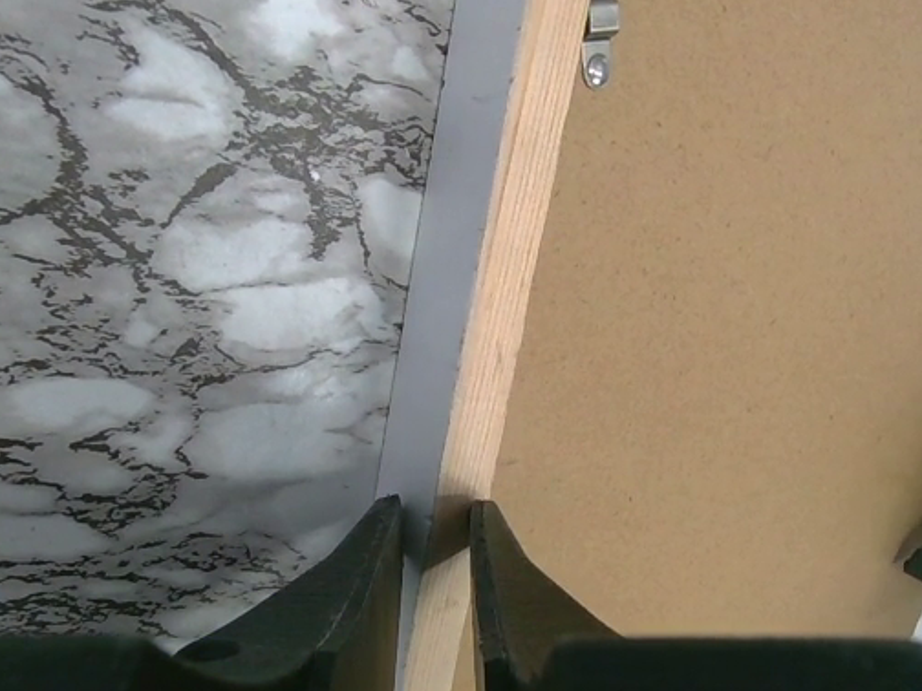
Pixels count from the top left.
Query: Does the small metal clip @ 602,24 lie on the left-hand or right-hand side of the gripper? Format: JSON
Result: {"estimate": "right"}
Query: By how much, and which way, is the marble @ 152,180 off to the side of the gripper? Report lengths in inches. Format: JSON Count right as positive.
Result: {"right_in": -1.7}
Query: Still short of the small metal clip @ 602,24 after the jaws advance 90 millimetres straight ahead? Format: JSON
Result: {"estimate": false}
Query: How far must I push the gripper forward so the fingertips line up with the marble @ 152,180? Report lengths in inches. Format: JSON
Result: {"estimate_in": 0.8}
